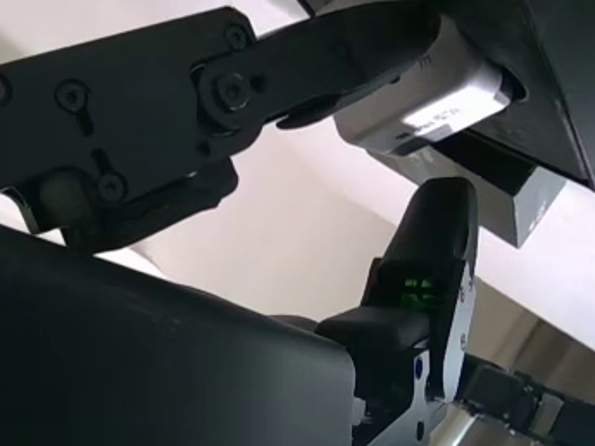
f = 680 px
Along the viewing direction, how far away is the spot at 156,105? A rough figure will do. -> I'd say 9cm.
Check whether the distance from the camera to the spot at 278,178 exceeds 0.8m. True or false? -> True
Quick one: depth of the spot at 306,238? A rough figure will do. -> The camera is 130cm from the spot at 306,238.
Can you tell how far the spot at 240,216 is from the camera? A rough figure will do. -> It's about 120cm away.
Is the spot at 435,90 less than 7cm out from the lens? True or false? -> False
